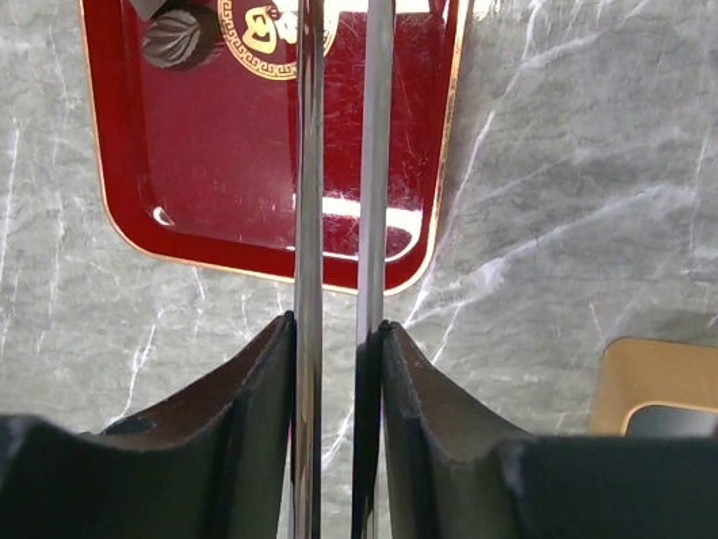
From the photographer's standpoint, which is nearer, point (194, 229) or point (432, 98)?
point (432, 98)

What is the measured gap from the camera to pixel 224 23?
23.6 cm

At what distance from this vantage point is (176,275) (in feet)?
0.986

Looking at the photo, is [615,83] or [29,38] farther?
[29,38]

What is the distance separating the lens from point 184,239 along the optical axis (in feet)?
0.924

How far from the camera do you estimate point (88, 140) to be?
0.280 meters

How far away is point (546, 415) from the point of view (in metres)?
0.277

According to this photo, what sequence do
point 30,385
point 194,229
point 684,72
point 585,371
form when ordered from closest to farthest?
1. point 684,72
2. point 585,371
3. point 194,229
4. point 30,385

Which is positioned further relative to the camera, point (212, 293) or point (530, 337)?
point (212, 293)

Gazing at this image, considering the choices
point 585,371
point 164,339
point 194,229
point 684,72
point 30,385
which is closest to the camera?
point 684,72

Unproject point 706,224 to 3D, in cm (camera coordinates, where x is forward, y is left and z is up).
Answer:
(22.2, -14.7, 1.9)

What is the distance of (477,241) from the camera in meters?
0.249

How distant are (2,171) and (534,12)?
0.966ft

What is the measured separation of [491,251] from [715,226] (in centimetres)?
9.4

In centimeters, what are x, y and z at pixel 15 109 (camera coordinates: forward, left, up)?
(28.4, 18.6, 8.7)

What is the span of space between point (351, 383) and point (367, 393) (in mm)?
175

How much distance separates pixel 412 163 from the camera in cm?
23.8

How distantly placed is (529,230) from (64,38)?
0.245 m

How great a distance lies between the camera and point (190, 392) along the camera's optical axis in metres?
0.092

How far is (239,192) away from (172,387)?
0.474ft

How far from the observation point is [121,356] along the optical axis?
1.104 ft

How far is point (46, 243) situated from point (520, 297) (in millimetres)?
273

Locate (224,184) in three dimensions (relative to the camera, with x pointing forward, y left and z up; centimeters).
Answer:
(26.8, 6.8, 4.3)
